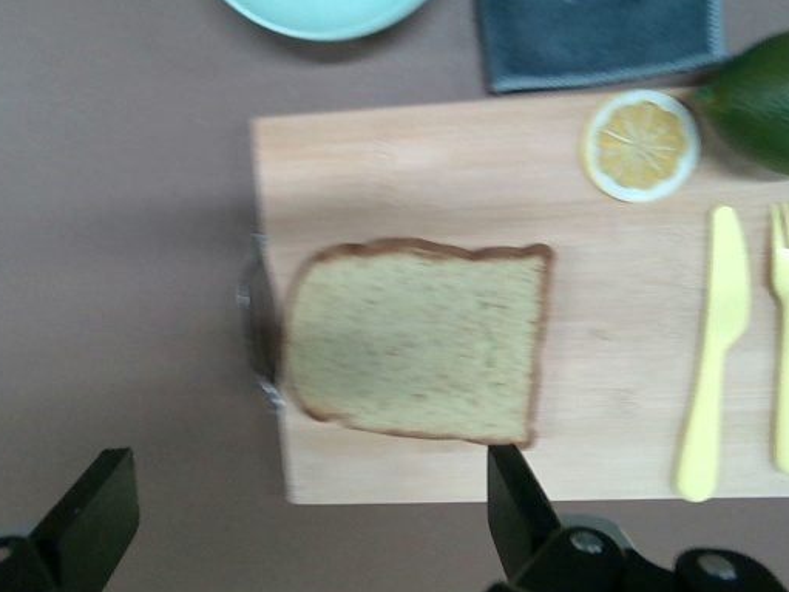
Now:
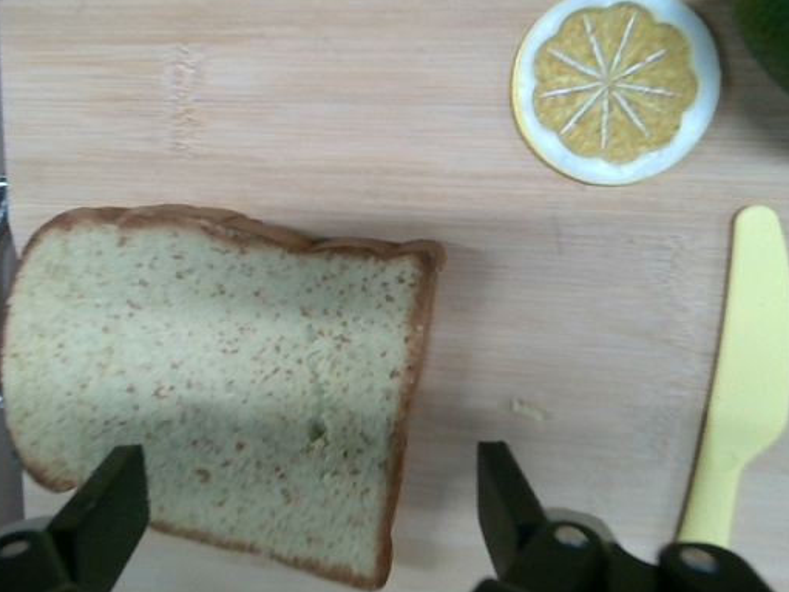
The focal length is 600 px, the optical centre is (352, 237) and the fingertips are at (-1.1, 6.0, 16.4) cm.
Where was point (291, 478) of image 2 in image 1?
[474, 391]
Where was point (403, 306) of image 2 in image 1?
[537, 284]
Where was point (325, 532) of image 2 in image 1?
[497, 419]
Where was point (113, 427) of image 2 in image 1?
[362, 377]
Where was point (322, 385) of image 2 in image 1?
[491, 335]
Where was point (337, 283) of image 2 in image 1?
[496, 275]
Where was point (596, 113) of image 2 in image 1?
[633, 163]
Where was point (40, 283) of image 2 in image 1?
[309, 296]
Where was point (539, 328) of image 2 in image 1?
[606, 287]
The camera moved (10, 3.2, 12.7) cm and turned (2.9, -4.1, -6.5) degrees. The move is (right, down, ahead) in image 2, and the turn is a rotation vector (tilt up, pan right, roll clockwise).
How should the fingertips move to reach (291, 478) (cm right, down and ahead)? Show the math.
Match in image 1: (474, 391)
Lens distortion: small
Corrected for the turn = (474, 391) rotated by (-2.9, 4.1, 6.5) degrees = (501, 442)
Disparity in x = 501 - 291 = 210 px
Pixels from centre = 501 - 352 = 149 px
Depth = (focal length * move right - pixels from centre * move ahead) / disparity = (600 * 10 - 149 * 12.7) / 210 = (6000 - 1892.3) / 210 = 4107.7 / 210 = 19.6 cm
Right of the camera = (x - centre x) * depth / focal length = (291 - 352) * 19.6 / 600 = -2.0 cm
Down from the camera = (y - centre y) * depth / focal length = (478 - 237) * 19.6 / 600 = 7.9 cm
From the fingertips = (right, down, depth) - fingertips = (-2.0, 7.9, 19.6) - (-1.1, 6.0, 16.4) = (-0.9, 1.9, 3.2) cm
Would the fingertips close on that exact spot? no
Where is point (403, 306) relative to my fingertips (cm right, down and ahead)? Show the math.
Match in image 1: (537, 284)
Lens distortion: small
Corrected for the turn = (537, 284) rotated by (-2.9, 4.1, 6.5) degrees = (578, 340)
Disparity in x = 578 - 403 = 175 px
Pixels from centre = 578 - 352 = 226 px
Depth = (focal length * move right - pixels from centre * move ahead) / disparity = (600 * 10 - 226 * 12.7) / 175 = (6000 - 2870.2) / 175 = 3129.8 / 175 = 17.9 cm
Right of the camera = (x - centre x) * depth / focal length = (403 - 352) * 17.9 / 600 = 1.5 cm
Down from the camera = (y - centre y) * depth / focal length = (306 - 237) * 17.9 / 600 = 2.1 cm
From the fingertips = (right, down, depth) - fingertips = (1.5, 2.1, 17.9) - (-1.1, 6.0, 16.4) = (2.6, -3.9, 1.5) cm
Would the fingertips close on that exact spot? no
